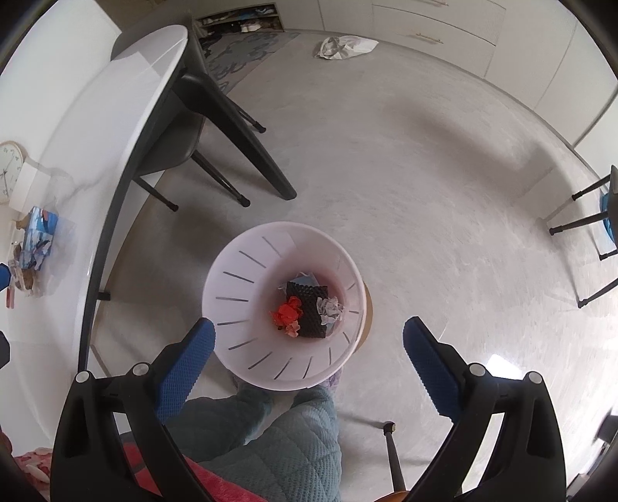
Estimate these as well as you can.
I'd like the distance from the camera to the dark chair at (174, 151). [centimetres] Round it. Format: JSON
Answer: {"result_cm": 58}
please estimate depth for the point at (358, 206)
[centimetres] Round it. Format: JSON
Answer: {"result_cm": 88}
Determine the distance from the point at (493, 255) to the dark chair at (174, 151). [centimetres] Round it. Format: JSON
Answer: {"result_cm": 117}
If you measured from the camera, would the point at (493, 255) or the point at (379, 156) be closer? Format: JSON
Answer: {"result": "point at (493, 255)"}
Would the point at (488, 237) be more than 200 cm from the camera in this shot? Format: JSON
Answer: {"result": false}
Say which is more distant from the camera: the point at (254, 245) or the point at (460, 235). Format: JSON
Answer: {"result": "point at (460, 235)"}
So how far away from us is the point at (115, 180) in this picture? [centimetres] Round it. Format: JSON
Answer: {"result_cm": 16}
